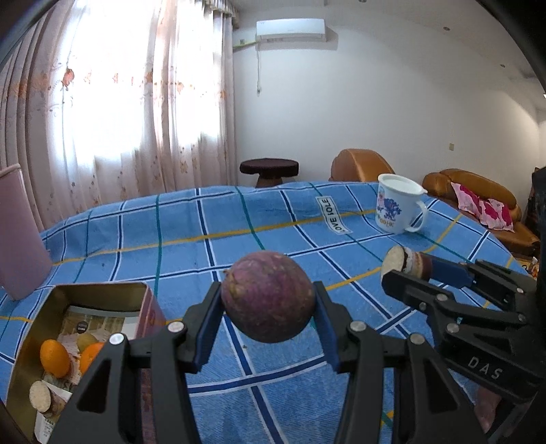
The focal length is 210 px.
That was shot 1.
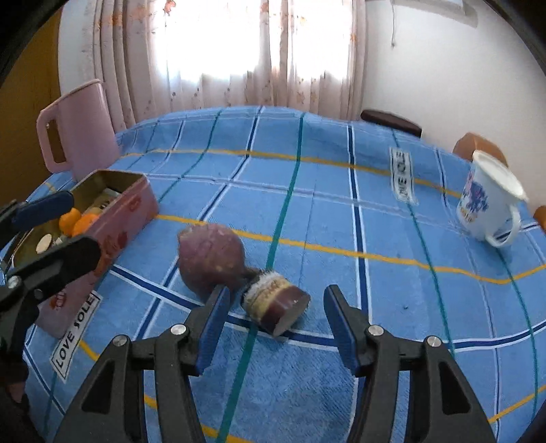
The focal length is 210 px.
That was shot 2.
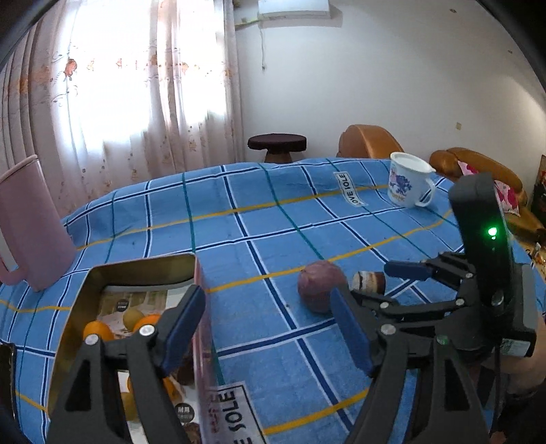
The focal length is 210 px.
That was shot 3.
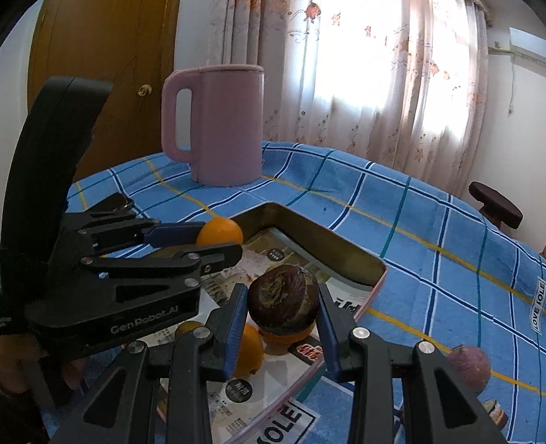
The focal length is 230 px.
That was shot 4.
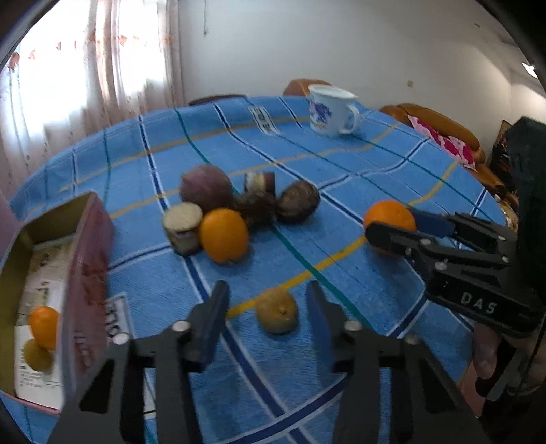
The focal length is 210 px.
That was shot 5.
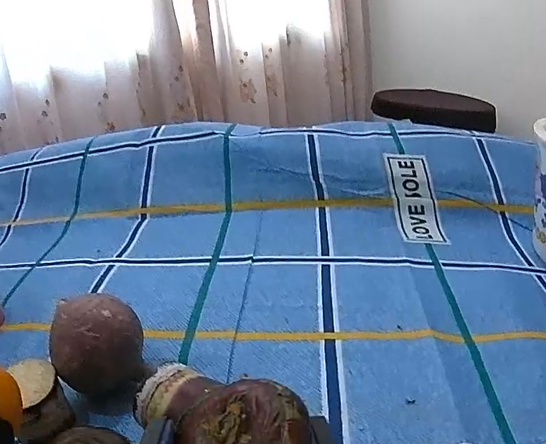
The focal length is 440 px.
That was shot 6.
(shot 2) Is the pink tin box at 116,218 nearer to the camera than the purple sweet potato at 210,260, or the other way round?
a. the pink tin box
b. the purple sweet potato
b. the purple sweet potato
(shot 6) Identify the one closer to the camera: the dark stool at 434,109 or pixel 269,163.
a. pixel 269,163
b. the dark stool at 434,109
a. pixel 269,163
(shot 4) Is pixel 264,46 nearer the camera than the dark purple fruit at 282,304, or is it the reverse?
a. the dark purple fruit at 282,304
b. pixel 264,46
a. the dark purple fruit at 282,304
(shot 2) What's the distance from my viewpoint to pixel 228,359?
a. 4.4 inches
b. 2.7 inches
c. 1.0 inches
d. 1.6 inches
a. 4.4 inches
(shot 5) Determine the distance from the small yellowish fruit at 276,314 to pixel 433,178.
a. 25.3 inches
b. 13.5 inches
b. 13.5 inches
